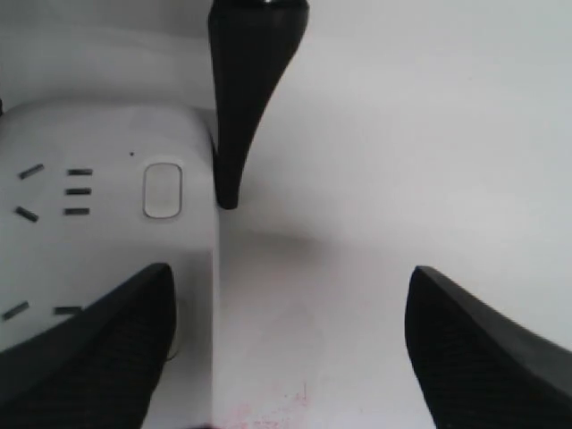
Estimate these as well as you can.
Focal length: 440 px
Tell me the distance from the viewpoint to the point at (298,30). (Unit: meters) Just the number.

0.111

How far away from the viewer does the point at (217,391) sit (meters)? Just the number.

0.152

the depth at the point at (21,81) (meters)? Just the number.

0.173

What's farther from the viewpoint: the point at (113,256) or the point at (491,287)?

point at (491,287)

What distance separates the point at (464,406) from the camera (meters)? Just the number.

0.087

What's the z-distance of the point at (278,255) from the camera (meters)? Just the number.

0.166

